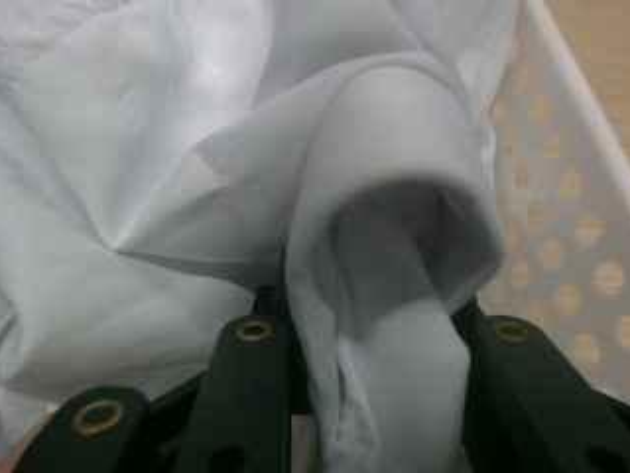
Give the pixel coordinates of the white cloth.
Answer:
(193, 176)

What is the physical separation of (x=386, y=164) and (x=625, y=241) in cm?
7.8

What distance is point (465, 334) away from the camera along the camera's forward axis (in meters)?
0.078

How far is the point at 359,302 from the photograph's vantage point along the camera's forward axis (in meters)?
0.075

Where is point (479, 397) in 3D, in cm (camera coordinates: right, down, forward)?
(2.7, 2.6, 6.9)

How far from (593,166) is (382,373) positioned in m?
0.086

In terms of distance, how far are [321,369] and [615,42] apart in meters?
0.298

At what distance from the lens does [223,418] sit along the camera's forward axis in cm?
5.5

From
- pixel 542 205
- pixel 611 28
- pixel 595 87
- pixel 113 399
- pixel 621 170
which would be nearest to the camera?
pixel 113 399

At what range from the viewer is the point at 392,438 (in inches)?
2.71

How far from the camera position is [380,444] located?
0.069 m

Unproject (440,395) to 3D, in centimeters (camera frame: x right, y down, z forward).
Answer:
(2.0, 2.5, 6.7)

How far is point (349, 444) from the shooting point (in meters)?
0.071

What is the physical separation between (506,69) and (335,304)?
11.8 cm

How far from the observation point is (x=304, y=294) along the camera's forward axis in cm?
7.3

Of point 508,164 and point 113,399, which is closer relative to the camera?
point 113,399

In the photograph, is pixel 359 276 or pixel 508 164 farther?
pixel 508 164

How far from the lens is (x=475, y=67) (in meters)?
0.150

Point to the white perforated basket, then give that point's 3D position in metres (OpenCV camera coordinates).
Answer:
(577, 225), at (0.073, -0.003, 0.118)
